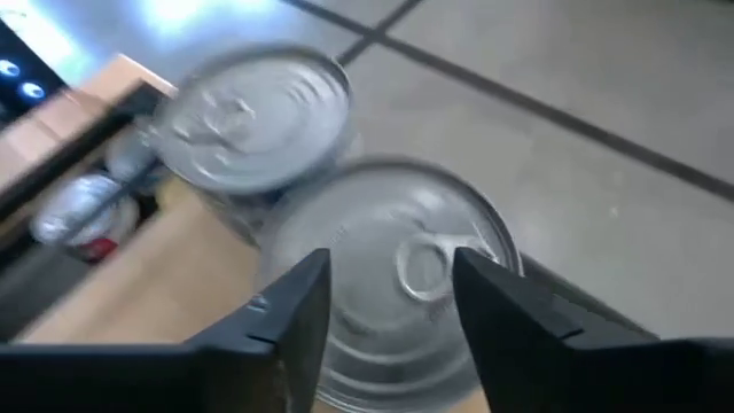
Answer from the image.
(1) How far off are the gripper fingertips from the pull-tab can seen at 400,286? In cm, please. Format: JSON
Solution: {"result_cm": 0.8}
